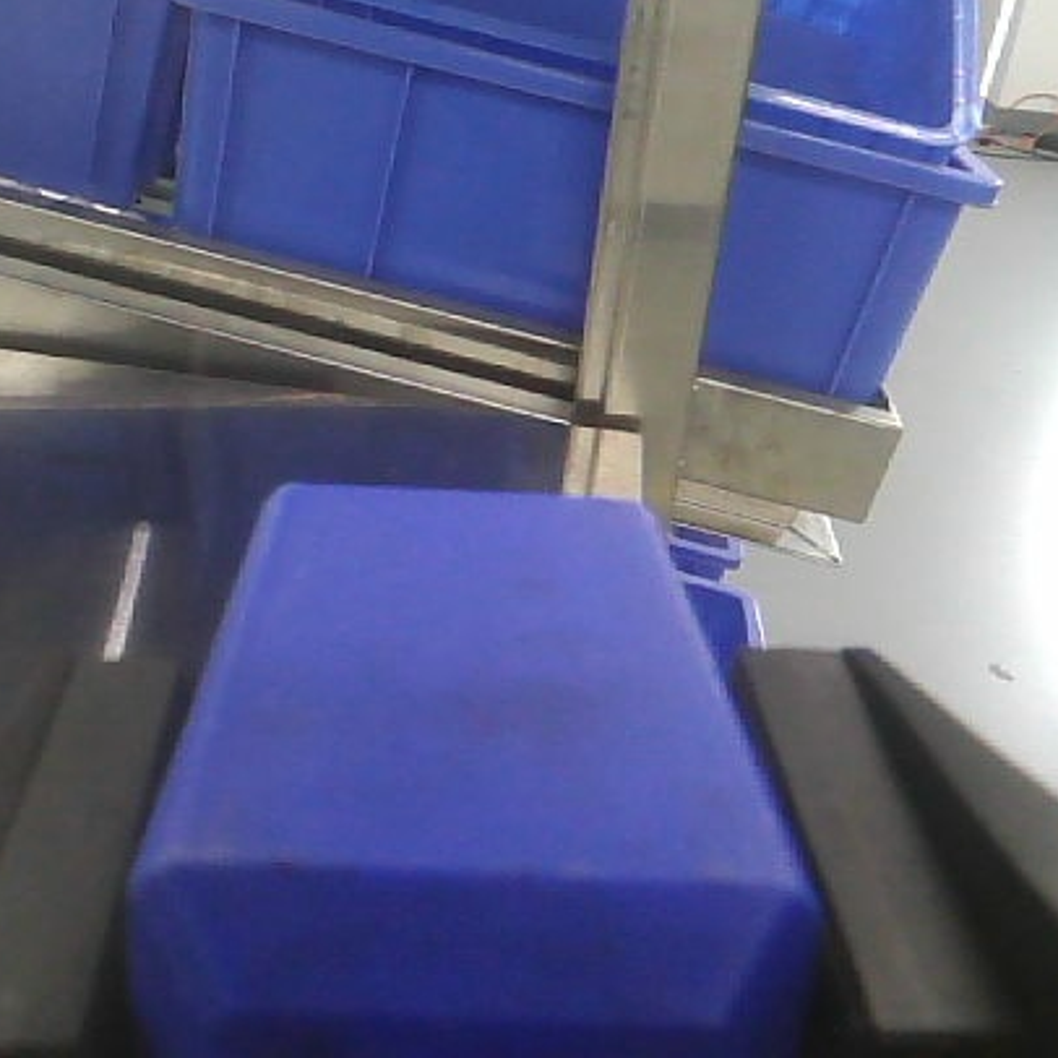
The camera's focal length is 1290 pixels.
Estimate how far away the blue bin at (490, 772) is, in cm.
8.3
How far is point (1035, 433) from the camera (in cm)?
258.3
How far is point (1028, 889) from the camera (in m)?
0.074
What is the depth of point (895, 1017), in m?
0.072
